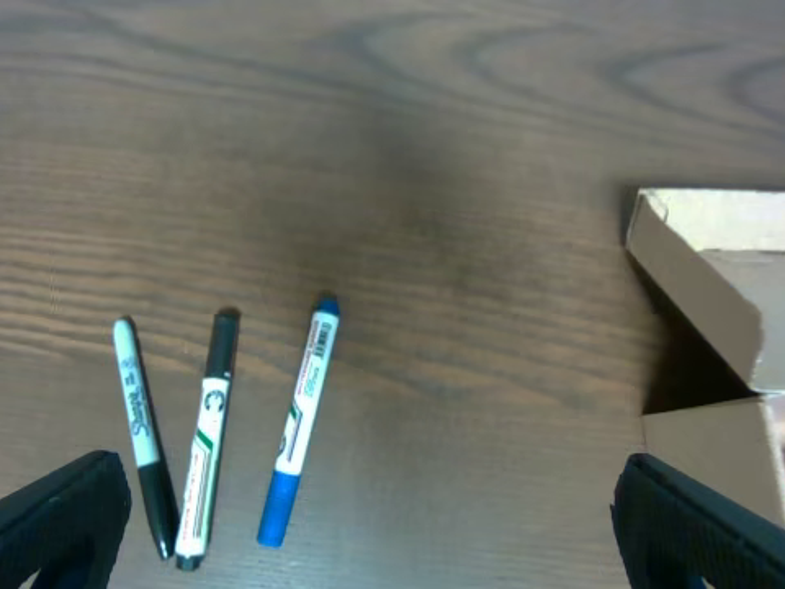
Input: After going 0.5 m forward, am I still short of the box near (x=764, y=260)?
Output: No.
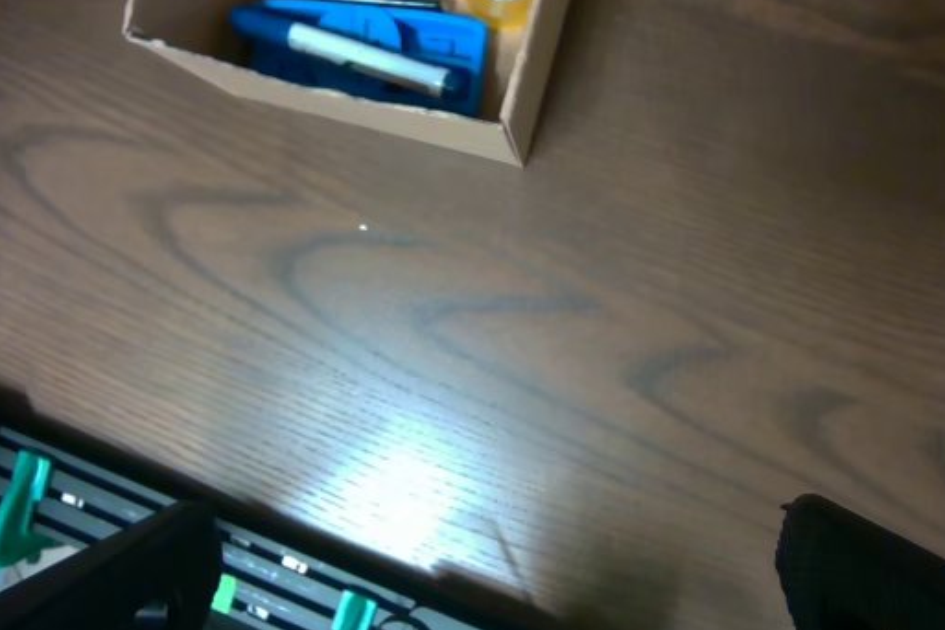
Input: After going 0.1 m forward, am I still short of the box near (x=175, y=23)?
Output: Yes.
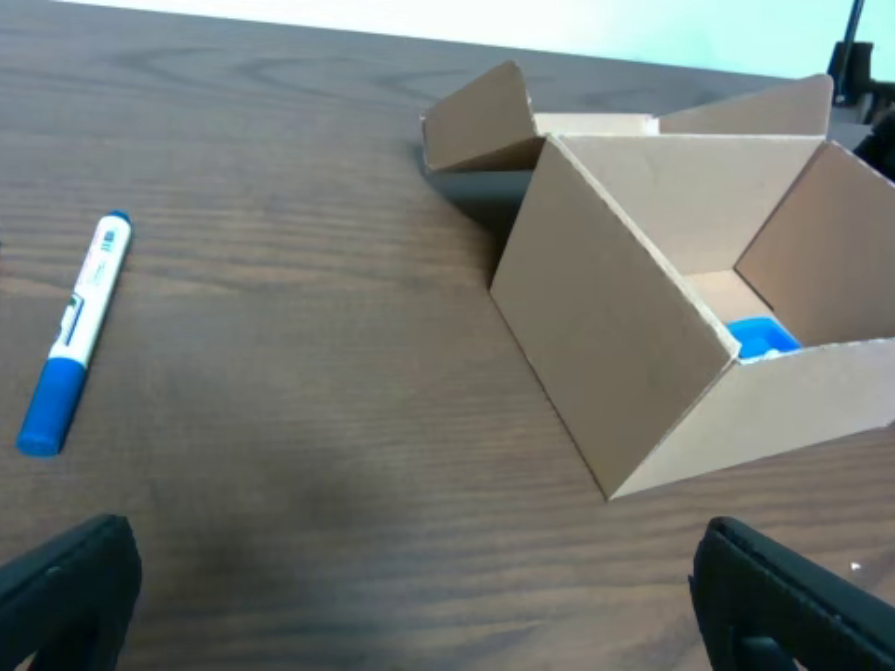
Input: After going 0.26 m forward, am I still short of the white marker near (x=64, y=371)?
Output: No.
